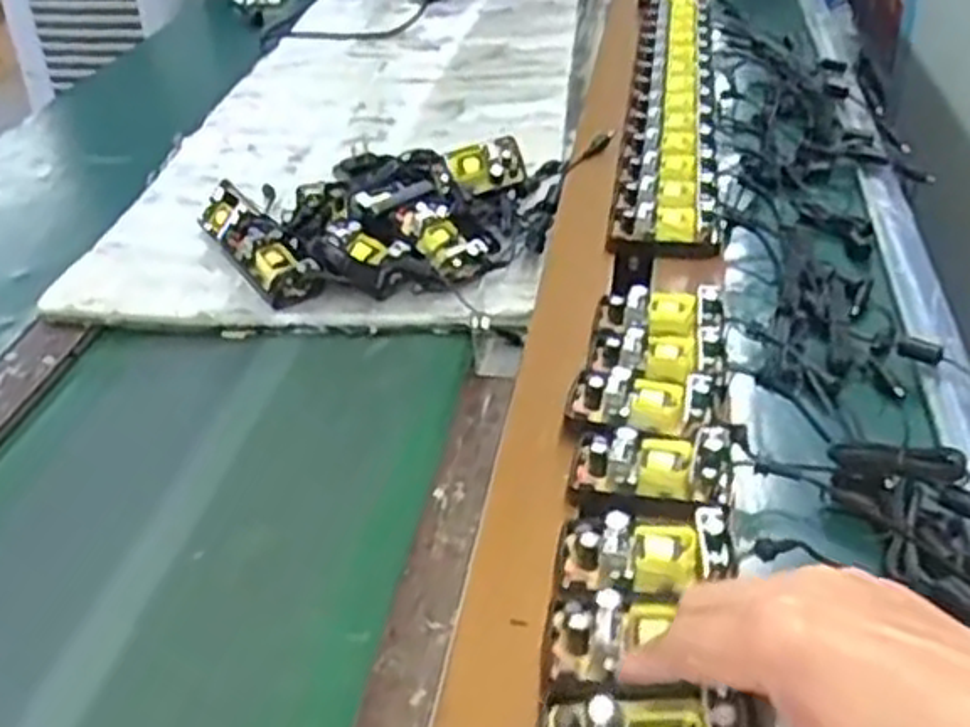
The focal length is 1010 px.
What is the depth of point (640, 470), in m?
0.502
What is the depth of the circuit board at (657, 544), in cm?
46.0
